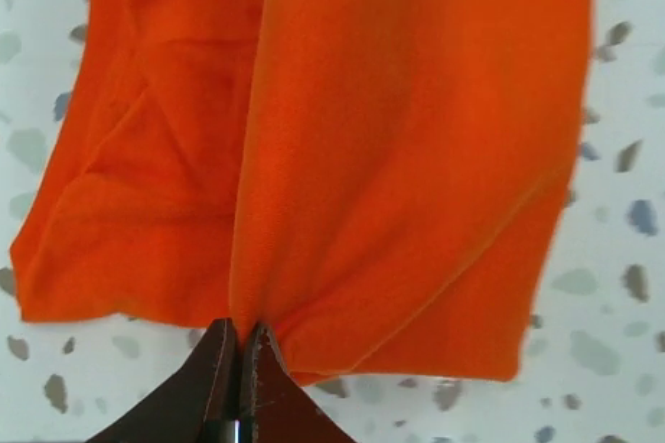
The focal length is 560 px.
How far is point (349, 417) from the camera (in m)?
0.27
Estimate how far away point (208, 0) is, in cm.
26.1
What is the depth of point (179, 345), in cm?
27.5
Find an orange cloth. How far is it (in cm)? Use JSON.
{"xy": [345, 228], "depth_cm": 20.5}
